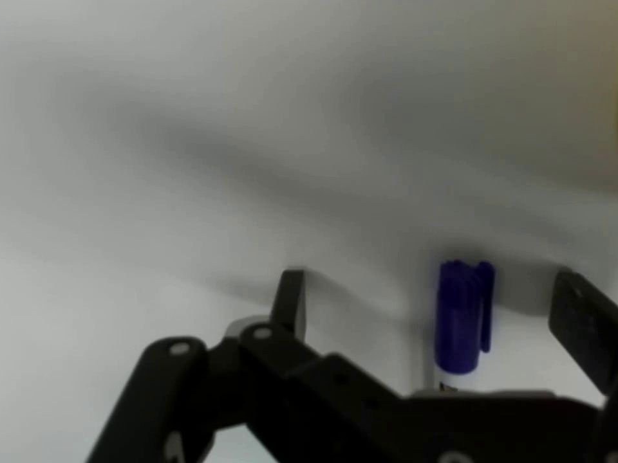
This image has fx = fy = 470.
i need the depth for the blue cap at pixel (458, 316)
Measure in meters. Return JSON.
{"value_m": 0.154}
From end to end, how long is the blue cap at pixel (458, 316) (meters)? Return JSON.
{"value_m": 0.039}
